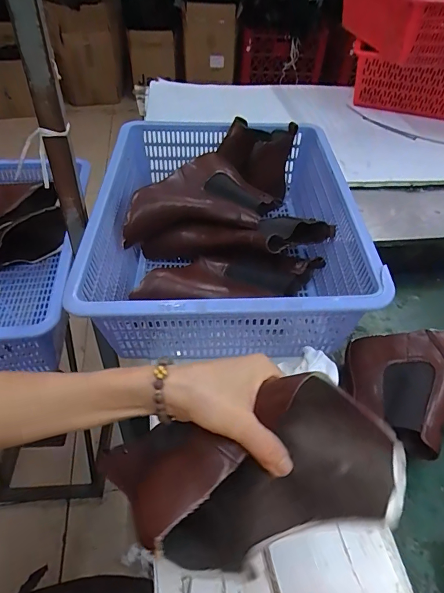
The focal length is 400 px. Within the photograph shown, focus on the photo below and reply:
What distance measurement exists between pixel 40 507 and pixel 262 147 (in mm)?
1102

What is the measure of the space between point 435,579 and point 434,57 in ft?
3.740

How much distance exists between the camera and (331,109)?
1171 mm

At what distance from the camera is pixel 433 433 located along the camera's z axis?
1.557ft

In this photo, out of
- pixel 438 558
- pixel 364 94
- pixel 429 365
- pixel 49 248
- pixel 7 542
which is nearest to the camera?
pixel 438 558

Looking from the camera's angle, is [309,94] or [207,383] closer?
[207,383]

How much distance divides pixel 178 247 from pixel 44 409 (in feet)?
1.326

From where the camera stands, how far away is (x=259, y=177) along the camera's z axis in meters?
0.758

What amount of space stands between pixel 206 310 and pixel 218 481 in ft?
0.585

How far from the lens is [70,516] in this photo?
3.584ft

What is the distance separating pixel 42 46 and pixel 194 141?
0.354m

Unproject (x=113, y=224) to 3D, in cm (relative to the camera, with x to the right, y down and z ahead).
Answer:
(-16.2, -10.7, 59.2)

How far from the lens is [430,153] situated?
39.01 inches

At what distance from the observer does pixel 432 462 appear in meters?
0.497

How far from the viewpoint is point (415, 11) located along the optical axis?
0.898m

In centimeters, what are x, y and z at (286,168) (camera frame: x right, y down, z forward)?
(12.9, -25.5, 79.0)

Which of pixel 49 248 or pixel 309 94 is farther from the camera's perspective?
pixel 309 94

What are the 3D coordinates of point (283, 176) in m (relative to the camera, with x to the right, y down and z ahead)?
(0.119, -0.233, 0.771)

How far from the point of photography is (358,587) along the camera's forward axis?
38.0 cm

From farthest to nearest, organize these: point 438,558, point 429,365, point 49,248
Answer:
point 49,248
point 429,365
point 438,558

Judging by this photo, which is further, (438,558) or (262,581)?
(438,558)

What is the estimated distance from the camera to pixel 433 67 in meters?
1.045

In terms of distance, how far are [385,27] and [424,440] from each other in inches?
40.42
